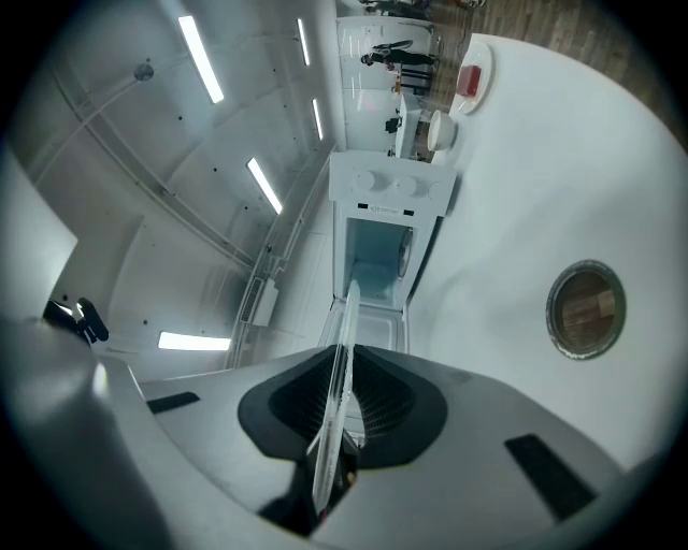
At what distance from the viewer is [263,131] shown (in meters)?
2.485

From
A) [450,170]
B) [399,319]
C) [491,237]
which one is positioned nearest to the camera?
[491,237]

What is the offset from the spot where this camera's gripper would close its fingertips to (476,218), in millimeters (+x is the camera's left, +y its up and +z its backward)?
(-204, 131, -95)

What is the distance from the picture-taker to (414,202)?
0.283m

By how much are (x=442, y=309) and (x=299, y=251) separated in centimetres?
373.8

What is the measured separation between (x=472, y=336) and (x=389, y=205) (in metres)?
0.262

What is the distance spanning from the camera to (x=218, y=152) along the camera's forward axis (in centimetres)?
182.9

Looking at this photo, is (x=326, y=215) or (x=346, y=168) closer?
(x=346, y=168)

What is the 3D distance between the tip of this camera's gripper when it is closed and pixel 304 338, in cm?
339.7

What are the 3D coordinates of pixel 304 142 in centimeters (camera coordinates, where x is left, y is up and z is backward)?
(115.5, 355.2, -376.6)

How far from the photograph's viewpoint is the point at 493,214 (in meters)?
0.161

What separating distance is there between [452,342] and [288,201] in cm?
421.1

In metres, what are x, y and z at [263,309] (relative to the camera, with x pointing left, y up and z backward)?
(1.633, -0.790, -2.976)

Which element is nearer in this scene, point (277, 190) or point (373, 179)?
point (373, 179)

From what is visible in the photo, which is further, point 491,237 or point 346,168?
point 346,168

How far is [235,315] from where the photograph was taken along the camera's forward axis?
9.083ft

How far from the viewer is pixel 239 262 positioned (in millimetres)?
2724

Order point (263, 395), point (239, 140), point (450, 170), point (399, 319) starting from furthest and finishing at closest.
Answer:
point (239, 140) → point (399, 319) → point (450, 170) → point (263, 395)

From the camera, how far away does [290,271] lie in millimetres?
3600

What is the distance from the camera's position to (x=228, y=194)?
91.10 inches

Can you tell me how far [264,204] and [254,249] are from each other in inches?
40.68

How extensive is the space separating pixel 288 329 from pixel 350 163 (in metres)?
3.478

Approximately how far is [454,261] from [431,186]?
142 mm

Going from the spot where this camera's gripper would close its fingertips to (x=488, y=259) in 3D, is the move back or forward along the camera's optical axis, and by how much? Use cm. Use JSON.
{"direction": "forward", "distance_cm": 6.3}

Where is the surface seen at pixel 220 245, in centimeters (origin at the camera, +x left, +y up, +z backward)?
(209.6, 41.2, -231.4)

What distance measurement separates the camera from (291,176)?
3780mm

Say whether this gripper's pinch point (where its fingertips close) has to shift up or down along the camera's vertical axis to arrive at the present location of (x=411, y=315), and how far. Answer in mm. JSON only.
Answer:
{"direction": "down", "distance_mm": 83}
